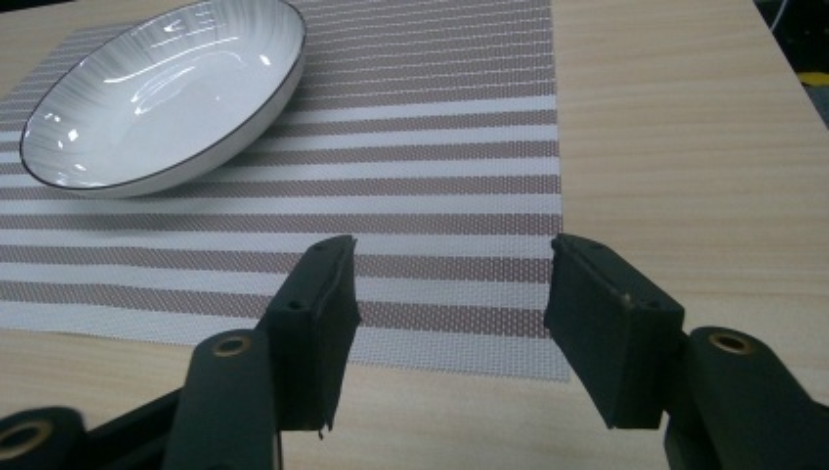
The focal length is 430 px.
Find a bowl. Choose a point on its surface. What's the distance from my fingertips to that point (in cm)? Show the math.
Where the fingertips would meet: at (447, 259), depth ≈ 11.2 cm
Bowl: at (155, 93), depth ≈ 30.2 cm
Ahead = object depth - fingertip depth = 30.2 - 11.2 = 19.0 cm
Right of the fingertips ≈ -19.4 cm
Down from the fingertips ≈ -10.8 cm
Total distance = √(ahead² + right² + down²) = √(19.0² + (-19.4)² + (-10.8)²) = 29.2 cm
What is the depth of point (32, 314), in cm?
21.4
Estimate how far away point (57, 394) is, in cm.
18.5
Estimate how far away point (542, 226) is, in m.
0.184
